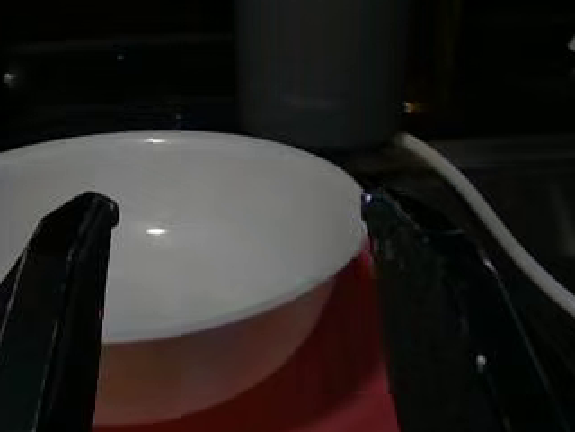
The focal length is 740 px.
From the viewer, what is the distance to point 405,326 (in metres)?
0.10

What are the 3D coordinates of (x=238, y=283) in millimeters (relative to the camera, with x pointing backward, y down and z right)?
(-271, 24, -18)

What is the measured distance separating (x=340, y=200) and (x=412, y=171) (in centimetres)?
27.4

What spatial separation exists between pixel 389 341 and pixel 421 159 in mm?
418

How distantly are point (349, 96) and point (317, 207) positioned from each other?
0.696ft

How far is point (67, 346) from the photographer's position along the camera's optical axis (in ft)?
0.24

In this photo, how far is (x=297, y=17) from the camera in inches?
17.00

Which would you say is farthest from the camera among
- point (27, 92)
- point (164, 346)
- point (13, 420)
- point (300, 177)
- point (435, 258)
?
point (27, 92)

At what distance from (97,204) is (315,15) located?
1.156ft

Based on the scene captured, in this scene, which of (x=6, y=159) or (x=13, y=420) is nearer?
(x=13, y=420)

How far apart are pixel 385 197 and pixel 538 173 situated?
44.9cm

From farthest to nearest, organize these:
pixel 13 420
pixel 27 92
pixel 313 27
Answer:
pixel 27 92 → pixel 313 27 → pixel 13 420

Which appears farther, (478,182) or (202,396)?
(478,182)

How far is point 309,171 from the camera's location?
0.27 m

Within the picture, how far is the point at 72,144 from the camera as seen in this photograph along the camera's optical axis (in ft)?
0.99

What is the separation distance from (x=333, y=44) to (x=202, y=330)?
292 mm

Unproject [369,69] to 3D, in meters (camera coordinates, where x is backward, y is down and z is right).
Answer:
(-0.451, -0.090, 0.049)

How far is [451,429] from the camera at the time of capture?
8.1cm

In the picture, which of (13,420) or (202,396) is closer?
(13,420)

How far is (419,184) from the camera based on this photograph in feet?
1.66

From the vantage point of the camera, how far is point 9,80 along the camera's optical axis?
0.54m

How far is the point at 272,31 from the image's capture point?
44.2 centimetres

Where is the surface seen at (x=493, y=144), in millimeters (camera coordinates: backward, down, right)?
(-530, -51, 140)
